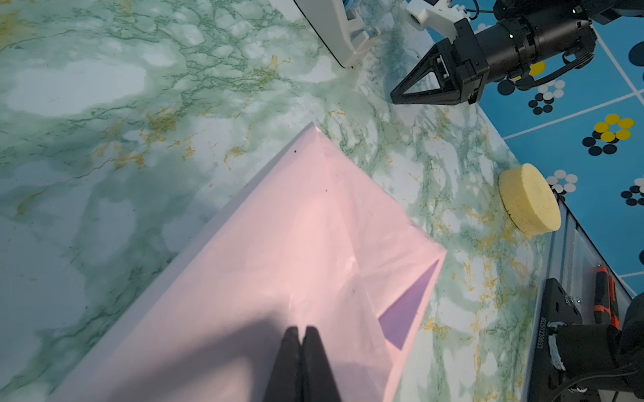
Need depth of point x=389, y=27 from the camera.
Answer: 47.9 cm.
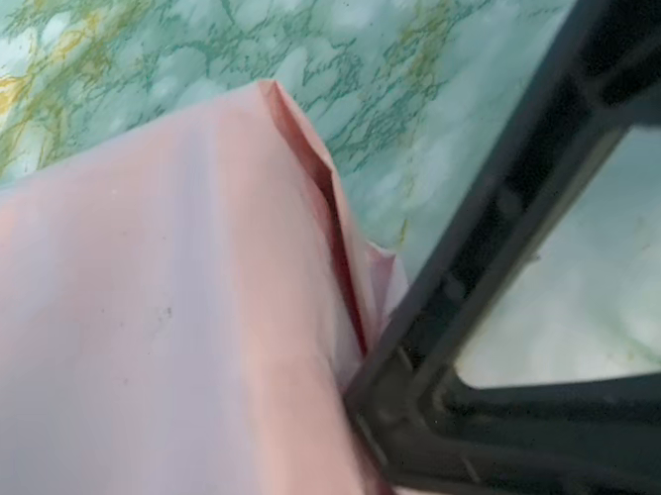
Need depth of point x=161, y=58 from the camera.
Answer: 23.2 cm.
